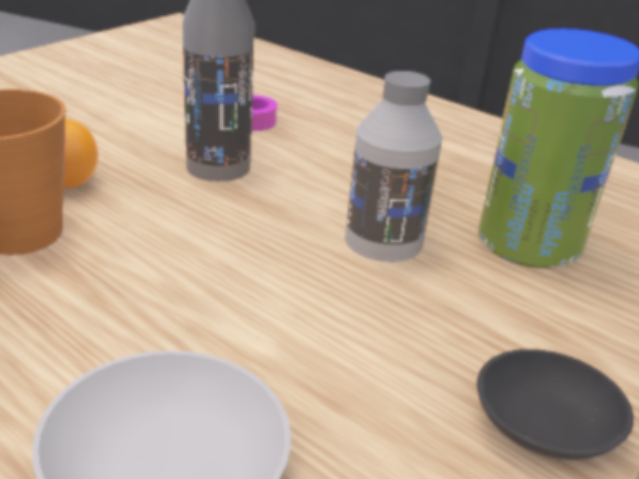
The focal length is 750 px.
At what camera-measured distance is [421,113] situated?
0.517 m

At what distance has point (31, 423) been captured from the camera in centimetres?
39.3

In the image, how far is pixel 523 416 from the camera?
0.425 metres

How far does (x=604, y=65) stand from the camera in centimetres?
48.5

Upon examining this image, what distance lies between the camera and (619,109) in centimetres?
50.3

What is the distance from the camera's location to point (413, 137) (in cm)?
51.3

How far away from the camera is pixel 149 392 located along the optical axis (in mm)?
408

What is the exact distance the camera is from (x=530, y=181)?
529mm

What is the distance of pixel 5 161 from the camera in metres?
0.480

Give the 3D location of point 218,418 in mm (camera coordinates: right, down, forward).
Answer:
(-55, 97, 401)
